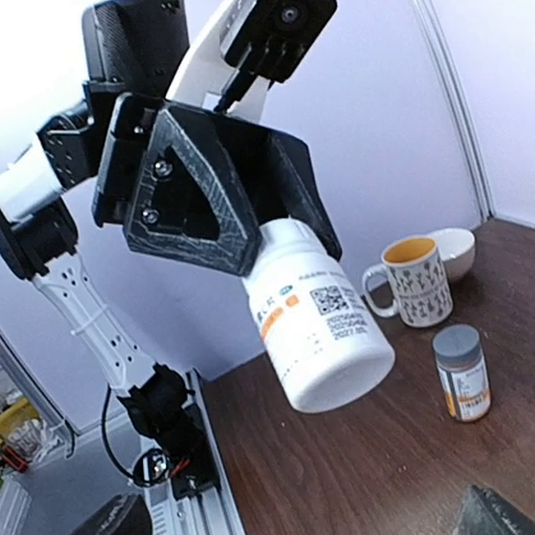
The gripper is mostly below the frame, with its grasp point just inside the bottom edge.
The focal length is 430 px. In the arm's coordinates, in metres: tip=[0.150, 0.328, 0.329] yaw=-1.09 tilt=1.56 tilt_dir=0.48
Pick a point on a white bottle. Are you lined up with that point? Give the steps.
White bottle: at (330, 349)
Where the gripper would land if it went straight down: below the image
Offset right in the image ≈ 0.016 m
Offset up in the image ≈ 0.033 m
Image right, in the arm's axes = (cos(yaw), sin(yaw)) = (cos(-1.09), sin(-1.09)) = (0.462, -0.887)
Image up, in the arm's axes = (-sin(yaw), cos(yaw)) = (0.887, 0.462)
Move = offset right · image right + offset up · image up = 0.016 · (0.462, -0.887) + 0.033 · (0.887, 0.462) = (0.037, 0.001) m
New position = tip + move = (0.150, 0.328) + (0.037, 0.001) = (0.187, 0.329) m
Length of the move = √(0.037² + 0.001²) = 0.037 m
Lined up (within 0.02 m)? 0.037 ≥ 0.02, so no
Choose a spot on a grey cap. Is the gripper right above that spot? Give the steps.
Grey cap: at (457, 345)
Where the gripper would land if it went straight down: below the image
Offset right in the image ≈ 0.100 m
Offset up in the image ≈ 0.306 m
Image right, in the arm's axes = (cos(yaw), sin(yaw)) = (cos(-1.09), sin(-1.09)) = (0.462, -0.887)
Image up, in the arm's axes = (-sin(yaw), cos(yaw)) = (0.887, 0.462)
Move = offset right · image right + offset up · image up = 0.100 · (0.462, -0.887) + 0.306 · (0.887, 0.462) = (0.318, 0.053) m
New position = tip + move = (0.150, 0.328) + (0.318, 0.053) = (0.468, 0.381) m
Length of the move = √(0.318² + 0.053²) = 0.322 m
Lined up (within 0.02 m)? 0.322 ≥ 0.02, so no
